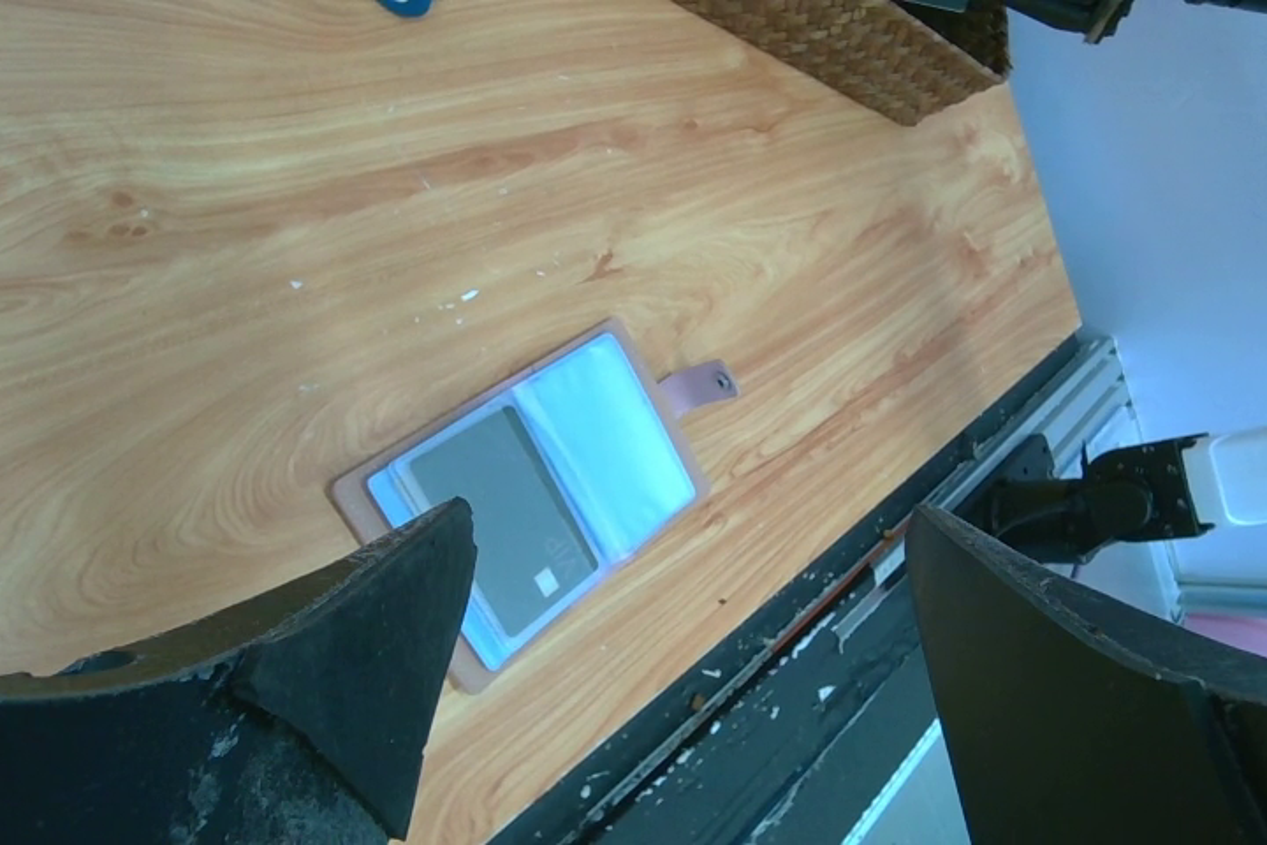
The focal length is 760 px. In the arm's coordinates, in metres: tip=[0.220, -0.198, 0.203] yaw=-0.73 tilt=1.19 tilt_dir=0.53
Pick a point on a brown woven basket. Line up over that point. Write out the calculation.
Brown woven basket: at (903, 62)
Spot straight below the gripper: (388, 544)
Gap right in the image: about 0.274 m
Gap up in the image: about 0.314 m
Image right, in the arm's axes = (cos(yaw), sin(yaw)) = (cos(-0.73), sin(-0.73)) = (0.745, -0.667)
Image up, in the arm's axes = (-sin(yaw), cos(yaw)) = (0.667, 0.745)
Move = gap right * image right + gap up * image up = 0.274 * (0.745, -0.667) + 0.314 * (0.667, 0.745) = (0.414, 0.051) m
Target = tip + move = (0.220, -0.198) + (0.414, 0.051) = (0.634, -0.147) m
Distance to move = sqrt(0.414^2 + 0.051^2) = 0.417 m
Already lined up (within 0.02 m)? 0.417 >= 0.02, so no
